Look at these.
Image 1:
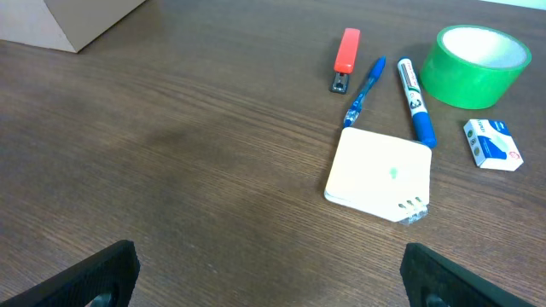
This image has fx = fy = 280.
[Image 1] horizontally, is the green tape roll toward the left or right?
Right.

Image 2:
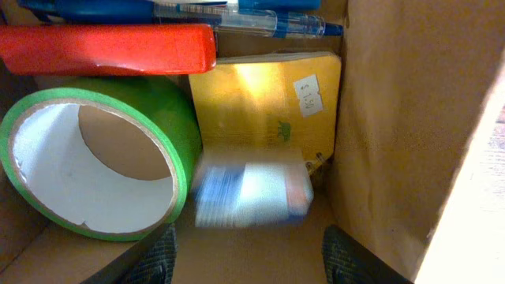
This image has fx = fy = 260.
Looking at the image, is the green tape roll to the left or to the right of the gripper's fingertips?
Left.

